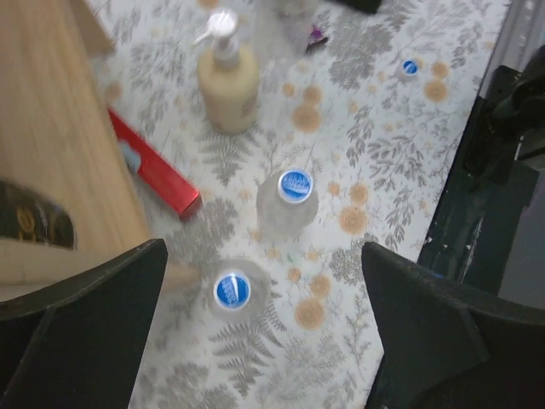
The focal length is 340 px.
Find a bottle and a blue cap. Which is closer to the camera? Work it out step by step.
Bottle: pixel (227, 68), depth ≈ 38.1 cm
Blue cap: pixel (295, 183), depth ≈ 27.5 cm
Depths: 27.5 < 38.1
Answer: blue cap
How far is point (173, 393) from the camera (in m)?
0.43
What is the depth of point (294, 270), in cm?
47.1
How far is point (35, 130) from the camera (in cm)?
27.2
